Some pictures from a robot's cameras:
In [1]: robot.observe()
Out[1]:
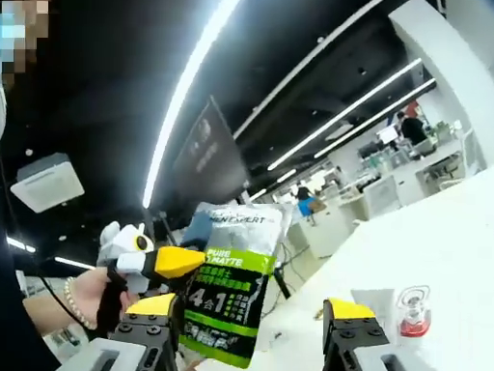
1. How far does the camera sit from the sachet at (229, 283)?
0.5 ft.
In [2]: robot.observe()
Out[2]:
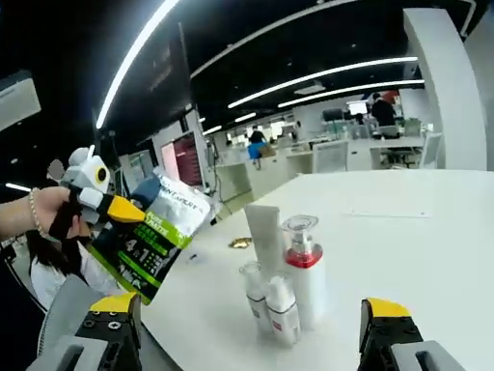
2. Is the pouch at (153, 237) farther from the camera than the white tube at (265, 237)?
No.
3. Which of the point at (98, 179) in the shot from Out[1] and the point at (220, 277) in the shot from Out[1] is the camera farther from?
The point at (98, 179) in the shot from Out[1].
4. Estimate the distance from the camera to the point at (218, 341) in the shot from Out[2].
0.8 ft.
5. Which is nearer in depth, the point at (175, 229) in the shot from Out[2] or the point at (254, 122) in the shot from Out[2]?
The point at (175, 229) in the shot from Out[2].
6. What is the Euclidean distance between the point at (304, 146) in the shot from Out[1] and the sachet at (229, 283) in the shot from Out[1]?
19.3 ft.
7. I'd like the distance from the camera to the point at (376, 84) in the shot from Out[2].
14.5 ft.
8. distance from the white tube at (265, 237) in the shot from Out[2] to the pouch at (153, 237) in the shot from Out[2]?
0.4 ft.
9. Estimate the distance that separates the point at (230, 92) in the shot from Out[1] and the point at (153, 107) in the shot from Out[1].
3.9 ft.
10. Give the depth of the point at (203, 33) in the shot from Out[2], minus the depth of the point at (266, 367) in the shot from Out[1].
7.0 ft.
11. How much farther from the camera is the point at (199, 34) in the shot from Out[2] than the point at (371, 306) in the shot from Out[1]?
7.5 ft.
